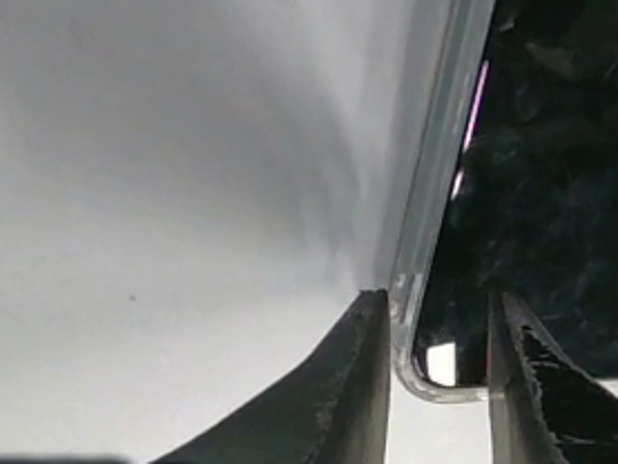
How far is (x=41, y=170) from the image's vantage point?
137 mm

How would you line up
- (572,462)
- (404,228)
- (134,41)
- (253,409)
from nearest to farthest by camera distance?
(572,462) → (253,409) → (134,41) → (404,228)

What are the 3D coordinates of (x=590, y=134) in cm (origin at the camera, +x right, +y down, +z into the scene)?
(5.2, -1.8, 15.6)

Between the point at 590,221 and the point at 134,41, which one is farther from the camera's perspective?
the point at 590,221

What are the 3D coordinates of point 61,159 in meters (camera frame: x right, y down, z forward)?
(-0.037, -0.011, 0.137)

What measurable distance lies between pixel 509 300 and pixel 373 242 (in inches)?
1.22

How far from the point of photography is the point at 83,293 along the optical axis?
0.149 meters

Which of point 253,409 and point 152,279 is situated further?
point 152,279

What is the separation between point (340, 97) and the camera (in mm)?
143

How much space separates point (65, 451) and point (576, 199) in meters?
0.105

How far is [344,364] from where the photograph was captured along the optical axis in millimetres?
108

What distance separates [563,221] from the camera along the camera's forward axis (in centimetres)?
16.3

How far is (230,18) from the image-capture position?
13.3cm

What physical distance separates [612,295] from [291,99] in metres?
0.083

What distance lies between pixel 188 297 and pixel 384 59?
53mm

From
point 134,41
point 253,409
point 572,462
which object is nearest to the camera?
point 572,462

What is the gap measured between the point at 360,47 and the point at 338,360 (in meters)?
0.055

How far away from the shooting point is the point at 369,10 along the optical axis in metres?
0.137

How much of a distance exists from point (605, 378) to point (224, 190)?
0.323 feet

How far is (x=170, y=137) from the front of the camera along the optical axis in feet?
0.458

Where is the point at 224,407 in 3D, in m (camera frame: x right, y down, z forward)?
(-0.016, 0.033, 0.168)

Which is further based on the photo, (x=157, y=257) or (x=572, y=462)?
(x=157, y=257)

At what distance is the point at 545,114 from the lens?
5.97 inches
